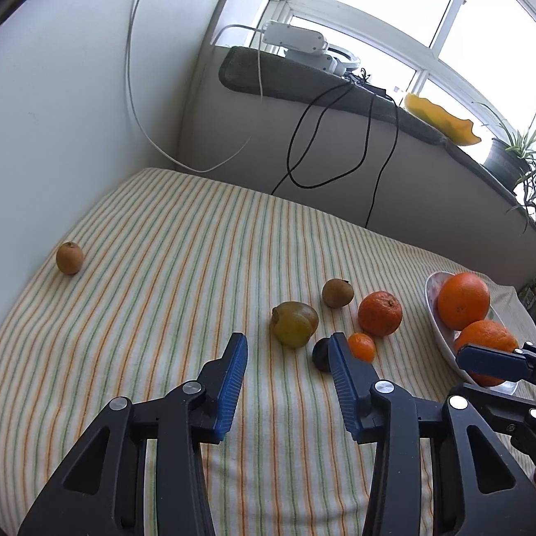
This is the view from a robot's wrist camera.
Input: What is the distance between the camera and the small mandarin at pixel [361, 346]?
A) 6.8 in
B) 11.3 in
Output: A
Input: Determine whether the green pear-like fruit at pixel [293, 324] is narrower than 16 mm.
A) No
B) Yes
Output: A
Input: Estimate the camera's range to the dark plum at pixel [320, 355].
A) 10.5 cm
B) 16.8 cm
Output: B
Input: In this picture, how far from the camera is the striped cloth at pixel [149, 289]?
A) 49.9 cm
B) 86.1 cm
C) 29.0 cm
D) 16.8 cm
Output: D
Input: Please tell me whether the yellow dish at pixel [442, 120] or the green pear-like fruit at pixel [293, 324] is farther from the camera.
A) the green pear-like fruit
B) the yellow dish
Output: B
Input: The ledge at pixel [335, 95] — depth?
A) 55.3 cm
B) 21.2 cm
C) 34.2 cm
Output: C
